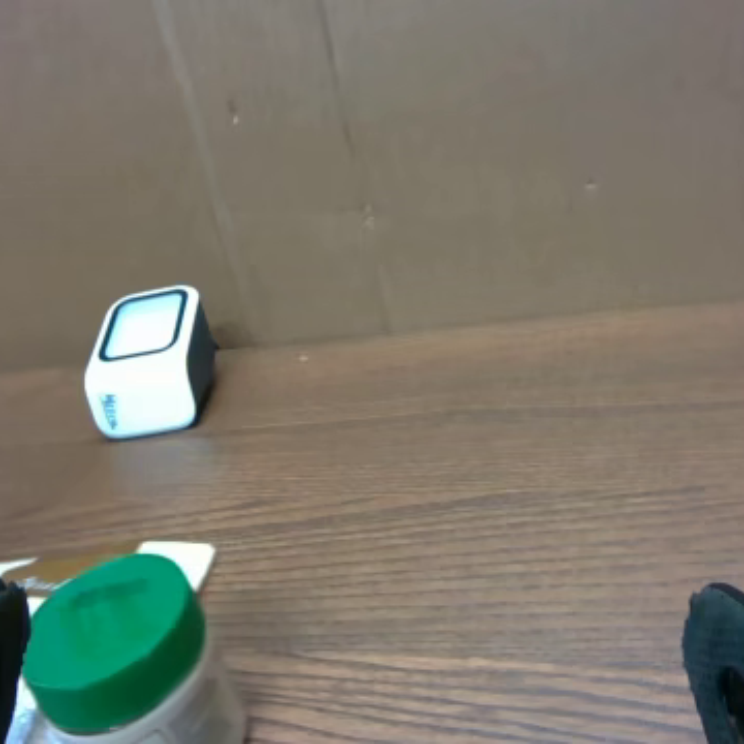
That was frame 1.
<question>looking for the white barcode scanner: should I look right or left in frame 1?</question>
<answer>left</answer>
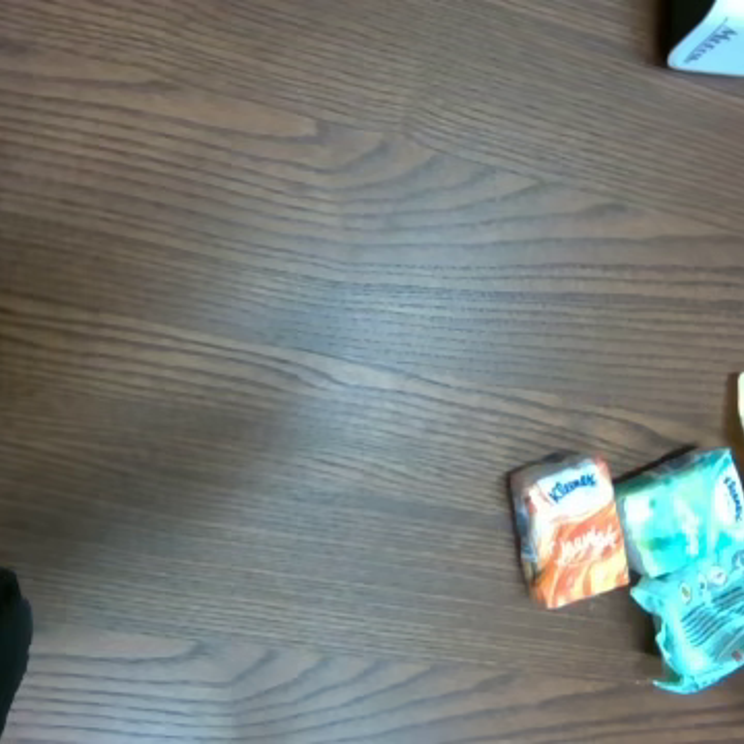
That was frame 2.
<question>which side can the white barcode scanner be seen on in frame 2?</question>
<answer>right</answer>
